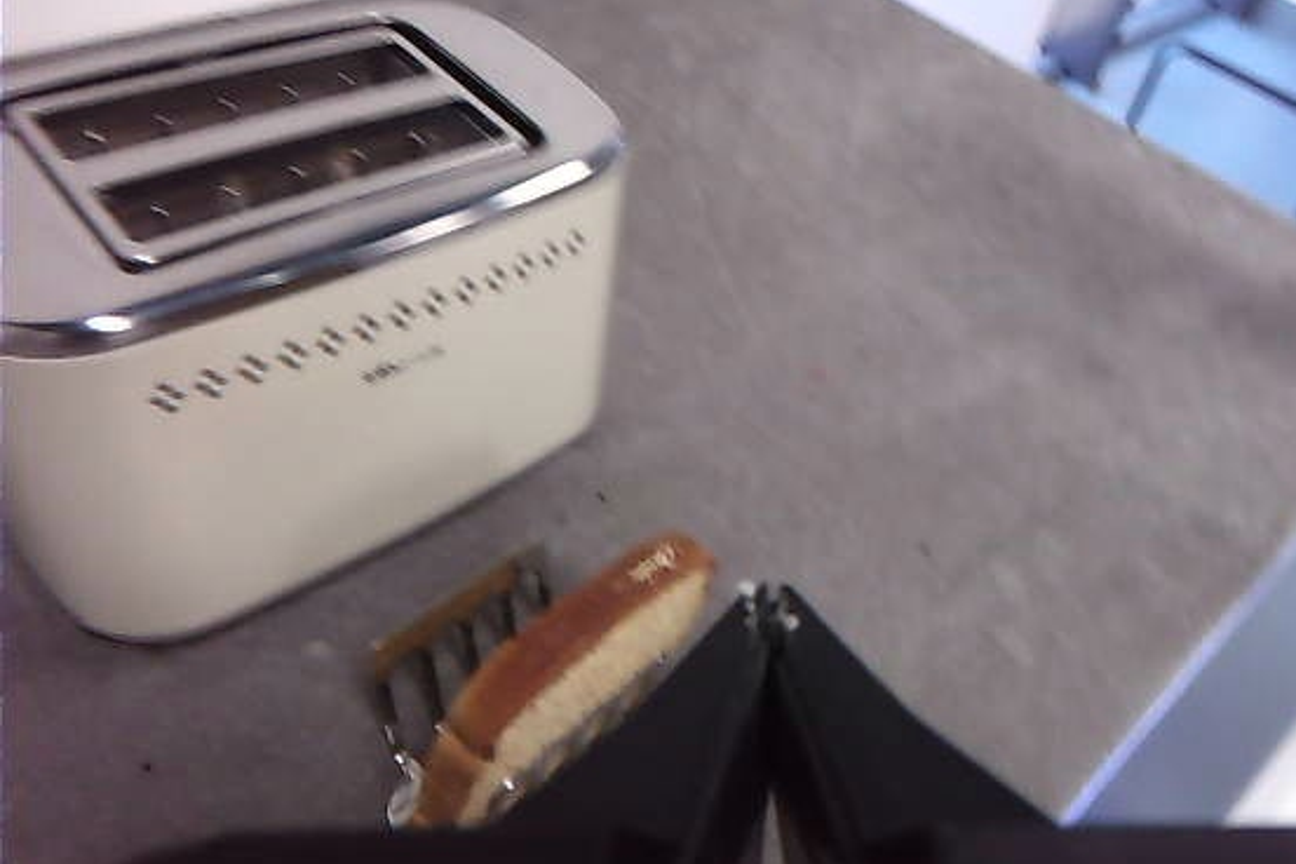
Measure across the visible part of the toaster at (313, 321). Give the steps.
Actual size: about 23.7 cm
Endpoints: (298, 11), (326, 571)
Apparent size = sqrt((326 - 298)^2 + (571 - 11)^2) = 561 px
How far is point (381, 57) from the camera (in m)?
0.464
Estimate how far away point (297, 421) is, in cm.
38.4
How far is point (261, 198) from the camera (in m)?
0.380
